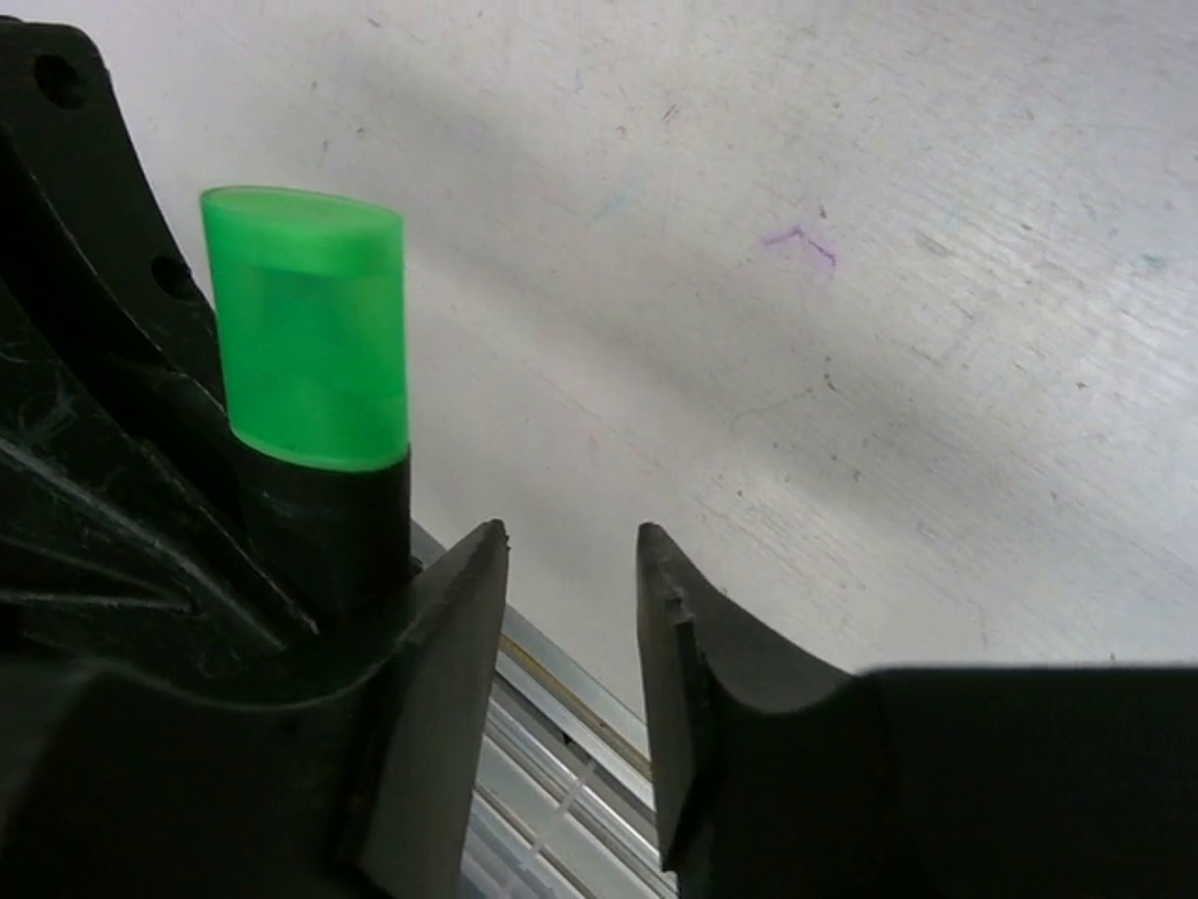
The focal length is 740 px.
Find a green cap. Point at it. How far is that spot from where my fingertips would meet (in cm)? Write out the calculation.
Where the fingertips would meet: at (568, 542), depth ≈ 14.9 cm
Green cap: at (306, 263), depth ≈ 8.5 cm
Forward = object depth − fingertip depth = 8.5 − 14.9 = -6.4 cm
Right of the fingertips ≈ -2.8 cm
Down from the fingertips ≈ -4.0 cm
Distance = √(forward² + right² + down²) = √((-6.4)² + (-2.8)² + (-4.0)²) = 8.0 cm
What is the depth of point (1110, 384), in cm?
21.9
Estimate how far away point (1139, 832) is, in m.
0.031
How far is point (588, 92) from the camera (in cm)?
27.5
